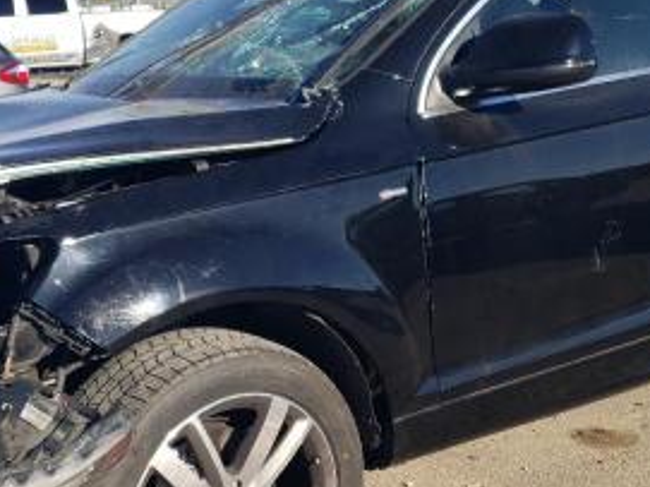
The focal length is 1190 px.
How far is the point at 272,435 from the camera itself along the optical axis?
295 centimetres

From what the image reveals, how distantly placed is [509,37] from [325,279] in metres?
0.82

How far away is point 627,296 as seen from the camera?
11.8ft

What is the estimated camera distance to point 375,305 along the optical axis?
122 inches

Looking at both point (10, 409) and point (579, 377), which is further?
point (579, 377)

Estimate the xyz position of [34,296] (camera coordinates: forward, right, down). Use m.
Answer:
(2.67, -0.65, 0.12)

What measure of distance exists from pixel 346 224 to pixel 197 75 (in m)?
0.97

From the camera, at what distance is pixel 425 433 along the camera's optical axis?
3.29 m

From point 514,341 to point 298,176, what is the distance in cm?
84

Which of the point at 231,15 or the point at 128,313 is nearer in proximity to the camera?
the point at 128,313

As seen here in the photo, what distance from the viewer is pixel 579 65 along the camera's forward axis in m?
3.19

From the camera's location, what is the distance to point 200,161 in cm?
300

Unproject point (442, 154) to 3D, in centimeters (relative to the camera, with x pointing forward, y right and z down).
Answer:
(321, 32, -24)

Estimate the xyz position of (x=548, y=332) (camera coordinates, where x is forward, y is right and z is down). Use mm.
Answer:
(3456, 651, 259)

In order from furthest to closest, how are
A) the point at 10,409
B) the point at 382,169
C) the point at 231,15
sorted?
the point at 231,15
the point at 382,169
the point at 10,409

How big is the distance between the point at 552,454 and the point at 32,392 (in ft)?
7.61

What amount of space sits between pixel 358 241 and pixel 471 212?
0.36 meters

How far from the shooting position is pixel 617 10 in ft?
12.2

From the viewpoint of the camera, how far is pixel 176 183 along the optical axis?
2897 millimetres

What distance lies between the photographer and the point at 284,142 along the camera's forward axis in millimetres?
3044

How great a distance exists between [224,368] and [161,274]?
27 centimetres

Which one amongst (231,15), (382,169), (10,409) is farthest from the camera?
(231,15)
